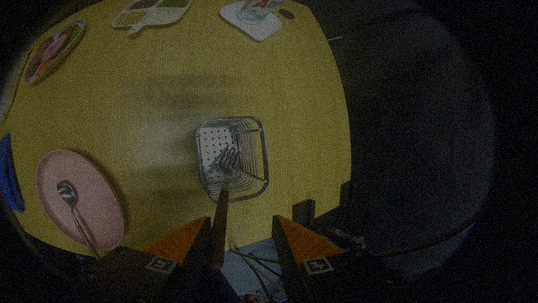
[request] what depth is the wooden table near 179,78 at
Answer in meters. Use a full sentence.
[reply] In camera coordinates, the wooden table near 179,78 has a depth of 0.233m.
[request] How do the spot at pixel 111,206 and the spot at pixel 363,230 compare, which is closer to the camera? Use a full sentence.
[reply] The spot at pixel 111,206 and the spot at pixel 363,230 differ in depth, and the closer of them is the spot at pixel 111,206.
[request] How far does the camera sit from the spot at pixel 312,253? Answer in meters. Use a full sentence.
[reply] The distance from the camera to the spot at pixel 312,253 comes out to 0.085m.
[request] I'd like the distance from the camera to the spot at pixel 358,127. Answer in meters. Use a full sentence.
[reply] Looking through the camera, the spot at pixel 358,127 is about 0.776m away.
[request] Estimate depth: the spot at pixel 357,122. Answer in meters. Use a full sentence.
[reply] The distance between the lens and the spot at pixel 357,122 is 0.766m.
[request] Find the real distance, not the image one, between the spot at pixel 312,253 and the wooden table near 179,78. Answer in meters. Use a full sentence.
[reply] In the real scene, the spot at pixel 312,253 and the wooden table near 179,78 are separated by 0.310m, point to point.
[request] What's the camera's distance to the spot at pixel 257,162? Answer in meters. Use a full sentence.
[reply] The camera sees the spot at pixel 257,162 at a depth of 0.303m.
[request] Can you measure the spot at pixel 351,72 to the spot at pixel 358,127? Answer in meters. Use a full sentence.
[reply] The real-world distance between the spot at pixel 351,72 and the spot at pixel 358,127 is approximately 0.306m.
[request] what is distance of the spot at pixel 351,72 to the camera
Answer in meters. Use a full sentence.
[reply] The estimated depth of the spot at pixel 351,72 from the camera is 0.647m.
